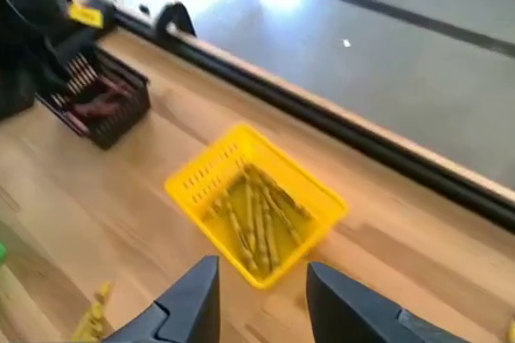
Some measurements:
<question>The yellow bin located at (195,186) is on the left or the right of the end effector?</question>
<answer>Confirmed: left.</answer>
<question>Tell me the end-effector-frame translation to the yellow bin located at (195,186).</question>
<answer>It's 5.6 cm to the left, 6.4 cm down and 29.8 cm forward.</answer>
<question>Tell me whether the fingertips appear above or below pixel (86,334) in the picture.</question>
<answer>In the picture, the fingertips are above pixel (86,334).</answer>
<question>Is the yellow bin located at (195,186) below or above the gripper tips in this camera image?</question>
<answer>In the camera image, the yellow bin located at (195,186) is above the gripper tips.</answer>
